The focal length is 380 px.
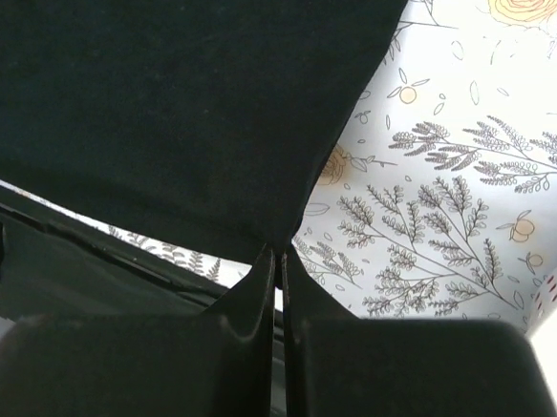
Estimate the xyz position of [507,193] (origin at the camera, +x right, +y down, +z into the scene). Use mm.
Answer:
(128, -9, 206)

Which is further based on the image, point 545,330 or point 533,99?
point 533,99

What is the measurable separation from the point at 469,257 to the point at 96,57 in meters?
0.267

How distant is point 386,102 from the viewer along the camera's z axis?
0.219 m

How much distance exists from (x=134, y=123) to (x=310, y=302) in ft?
0.666

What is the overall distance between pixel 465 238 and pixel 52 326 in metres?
0.227

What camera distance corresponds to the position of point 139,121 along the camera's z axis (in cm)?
24.4

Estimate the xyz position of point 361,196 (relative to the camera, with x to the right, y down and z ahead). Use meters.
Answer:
(0.053, -0.008, 0.237)

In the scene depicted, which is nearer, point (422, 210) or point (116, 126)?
point (422, 210)

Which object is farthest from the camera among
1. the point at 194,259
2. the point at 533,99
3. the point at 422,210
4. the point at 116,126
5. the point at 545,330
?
the point at 194,259

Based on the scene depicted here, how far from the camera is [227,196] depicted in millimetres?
234

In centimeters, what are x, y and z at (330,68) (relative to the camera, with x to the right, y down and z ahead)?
(2.9, -8.0, 21.2)

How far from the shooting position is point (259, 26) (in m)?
0.213

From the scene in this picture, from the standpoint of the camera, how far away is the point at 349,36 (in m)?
0.207

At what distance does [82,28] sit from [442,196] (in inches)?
9.90

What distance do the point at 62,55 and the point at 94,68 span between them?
2.6cm

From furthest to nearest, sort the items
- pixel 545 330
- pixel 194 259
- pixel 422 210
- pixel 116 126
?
1. pixel 194 259
2. pixel 116 126
3. pixel 422 210
4. pixel 545 330

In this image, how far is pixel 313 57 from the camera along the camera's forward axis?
212 millimetres

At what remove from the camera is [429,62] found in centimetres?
20.6

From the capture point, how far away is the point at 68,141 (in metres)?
0.255

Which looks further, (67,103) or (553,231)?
(67,103)

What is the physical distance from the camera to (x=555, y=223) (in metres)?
0.200

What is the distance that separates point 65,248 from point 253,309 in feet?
1.095
